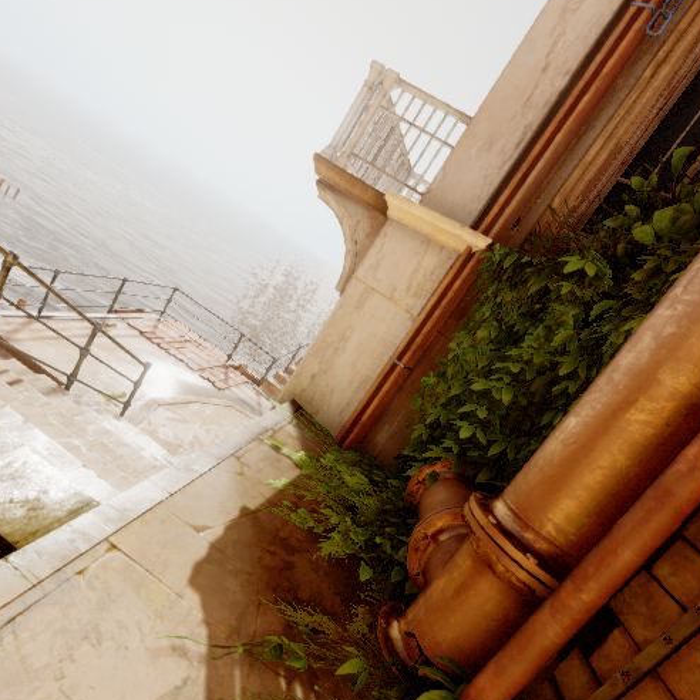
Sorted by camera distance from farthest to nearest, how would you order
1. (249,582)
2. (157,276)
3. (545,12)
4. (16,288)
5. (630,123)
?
(157,276), (16,288), (545,12), (630,123), (249,582)

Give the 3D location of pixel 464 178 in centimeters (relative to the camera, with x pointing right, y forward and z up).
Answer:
(114, 483, 170)

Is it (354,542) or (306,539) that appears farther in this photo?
(354,542)

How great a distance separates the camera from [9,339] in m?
7.11

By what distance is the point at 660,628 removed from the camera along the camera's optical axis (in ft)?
6.96

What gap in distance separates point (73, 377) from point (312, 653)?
4.47 meters

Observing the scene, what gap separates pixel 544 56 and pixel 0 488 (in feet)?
18.1

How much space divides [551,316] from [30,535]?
144 inches

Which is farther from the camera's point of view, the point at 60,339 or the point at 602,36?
the point at 60,339

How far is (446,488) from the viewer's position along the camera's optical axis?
342 centimetres

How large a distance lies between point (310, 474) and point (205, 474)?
108cm

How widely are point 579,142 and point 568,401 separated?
2538 millimetres

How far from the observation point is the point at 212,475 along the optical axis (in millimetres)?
2858

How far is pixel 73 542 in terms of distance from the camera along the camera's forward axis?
1796mm

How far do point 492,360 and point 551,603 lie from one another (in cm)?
242

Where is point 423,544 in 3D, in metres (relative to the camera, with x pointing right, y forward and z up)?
(0.46, 2.83, -1.25)

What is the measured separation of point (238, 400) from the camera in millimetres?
10418

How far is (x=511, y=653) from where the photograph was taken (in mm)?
1933

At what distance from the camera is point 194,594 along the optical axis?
1.93 m

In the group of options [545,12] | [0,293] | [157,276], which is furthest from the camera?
[157,276]

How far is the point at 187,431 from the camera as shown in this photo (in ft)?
24.4

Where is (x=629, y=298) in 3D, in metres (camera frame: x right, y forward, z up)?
(2.02, 3.45, 0.36)

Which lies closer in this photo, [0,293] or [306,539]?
[306,539]
